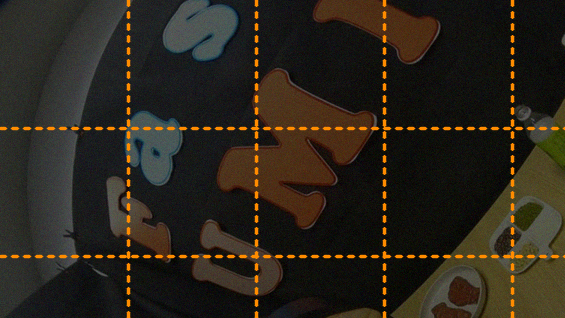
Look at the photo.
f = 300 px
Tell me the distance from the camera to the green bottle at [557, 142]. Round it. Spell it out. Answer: Thirteen inches
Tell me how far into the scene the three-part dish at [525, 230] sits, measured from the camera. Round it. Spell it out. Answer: Sixteen inches
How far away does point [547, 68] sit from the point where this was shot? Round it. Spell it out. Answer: Nineteen inches
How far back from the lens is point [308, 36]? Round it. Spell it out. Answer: Twenty-six inches
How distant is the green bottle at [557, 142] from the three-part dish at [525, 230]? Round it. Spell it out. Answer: Nine inches
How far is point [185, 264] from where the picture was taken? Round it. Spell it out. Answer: Thirty-seven inches
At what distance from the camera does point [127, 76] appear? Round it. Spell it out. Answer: Thirty-two inches
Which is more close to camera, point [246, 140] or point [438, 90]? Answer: Point [438, 90]
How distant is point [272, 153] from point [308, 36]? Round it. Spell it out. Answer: Fourteen inches
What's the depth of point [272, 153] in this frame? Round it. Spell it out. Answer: Twenty-nine inches
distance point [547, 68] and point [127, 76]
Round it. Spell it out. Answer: Forty-eight inches
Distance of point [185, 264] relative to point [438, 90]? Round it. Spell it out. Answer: Forty inches
